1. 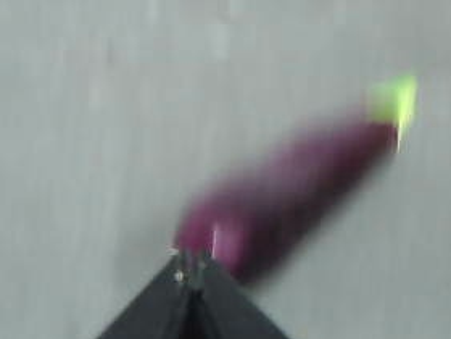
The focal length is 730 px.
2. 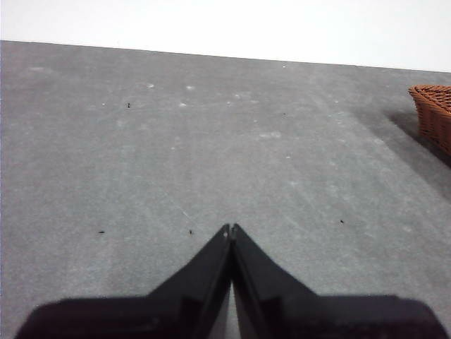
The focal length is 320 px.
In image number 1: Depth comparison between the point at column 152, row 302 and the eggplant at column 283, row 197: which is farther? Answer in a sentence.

My answer is the eggplant at column 283, row 197.

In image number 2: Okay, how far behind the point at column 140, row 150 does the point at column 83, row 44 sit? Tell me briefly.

28.5 cm more distance.

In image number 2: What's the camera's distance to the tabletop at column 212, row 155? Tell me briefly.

Close to 37.9 cm.

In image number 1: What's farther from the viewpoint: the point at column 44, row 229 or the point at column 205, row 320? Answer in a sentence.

I think the point at column 44, row 229.

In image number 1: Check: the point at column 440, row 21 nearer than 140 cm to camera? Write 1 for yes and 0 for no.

1

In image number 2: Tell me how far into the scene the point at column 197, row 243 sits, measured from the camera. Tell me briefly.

Approximately 26.6 cm.

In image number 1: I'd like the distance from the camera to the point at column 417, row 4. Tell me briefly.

Roughly 60.3 cm from the viewpoint.

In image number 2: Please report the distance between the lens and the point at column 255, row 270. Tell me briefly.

About 9.1 cm from the camera.

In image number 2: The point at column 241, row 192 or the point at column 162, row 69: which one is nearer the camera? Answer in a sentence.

It's the point at column 241, row 192.

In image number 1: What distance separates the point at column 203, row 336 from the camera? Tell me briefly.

Somewhere near 10.6 cm.

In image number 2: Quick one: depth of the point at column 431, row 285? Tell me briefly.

About 26.0 cm from the camera.

